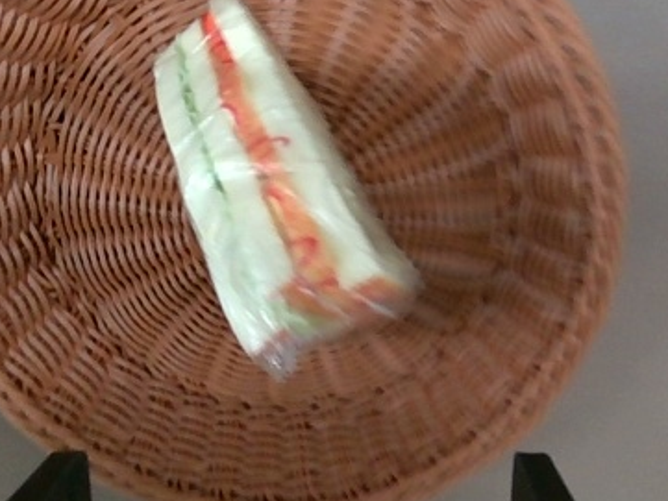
If an opening were sized for the sandwich at (272, 206) but the basket at (504, 150) needed to pass through, would it be too wide or too narrow?
=> too narrow
Would a sleeve tailored to the basket at (504, 150) be too loose on the sandwich at (272, 206)?
=> yes
Suppose a robot drags the basket at (504, 150) a little to the right. Relative to the image, is that away from the centre or toward the centre?
=> away from the centre
